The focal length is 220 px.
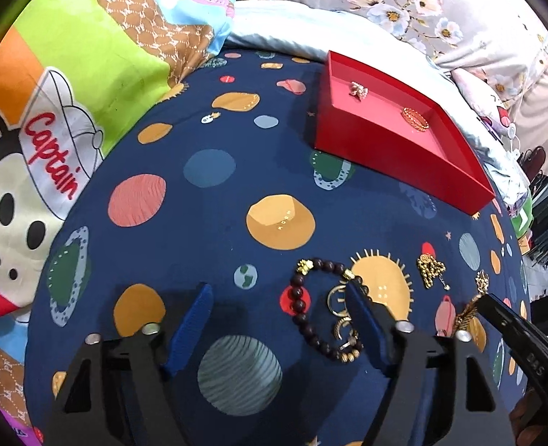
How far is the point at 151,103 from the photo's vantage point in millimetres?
202

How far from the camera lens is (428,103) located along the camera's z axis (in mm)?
301

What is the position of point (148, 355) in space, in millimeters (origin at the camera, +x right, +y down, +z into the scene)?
(-42, 44, 56)

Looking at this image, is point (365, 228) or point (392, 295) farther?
point (365, 228)

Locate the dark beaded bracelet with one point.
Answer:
(312, 310)

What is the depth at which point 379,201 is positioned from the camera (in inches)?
7.20

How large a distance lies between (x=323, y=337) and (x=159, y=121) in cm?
23.6

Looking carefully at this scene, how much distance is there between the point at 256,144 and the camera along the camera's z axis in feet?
0.615

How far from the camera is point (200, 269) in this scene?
0.126 m

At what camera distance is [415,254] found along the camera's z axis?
16.4 centimetres

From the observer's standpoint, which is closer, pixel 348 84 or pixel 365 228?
pixel 365 228

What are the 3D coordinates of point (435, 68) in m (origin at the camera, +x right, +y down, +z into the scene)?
(0.863, -0.835, 0.729)

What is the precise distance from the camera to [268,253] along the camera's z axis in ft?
0.458

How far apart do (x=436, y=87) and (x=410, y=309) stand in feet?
2.426

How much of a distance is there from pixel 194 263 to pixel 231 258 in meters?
0.023

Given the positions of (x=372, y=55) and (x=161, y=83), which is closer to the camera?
(x=161, y=83)

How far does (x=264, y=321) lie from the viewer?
0.119 meters

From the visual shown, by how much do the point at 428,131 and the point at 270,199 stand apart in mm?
352
